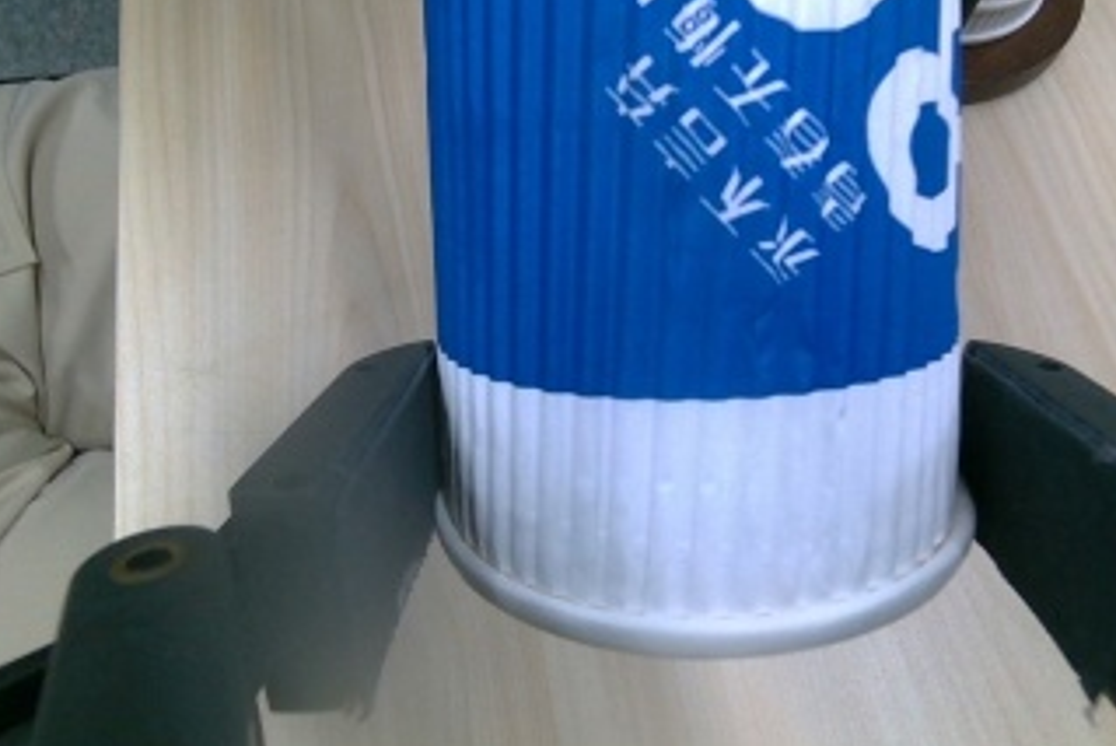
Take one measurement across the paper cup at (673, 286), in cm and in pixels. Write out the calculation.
Actual span ≈ 5.2 cm
Edge pixels: (440, 292), (954, 280)
Span in the image = sqrt((954 - 440)^2 + (292 - 280)^2) = 514 px
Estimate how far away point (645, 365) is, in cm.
7.0
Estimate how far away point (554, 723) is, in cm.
19.0
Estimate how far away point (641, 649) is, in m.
0.073
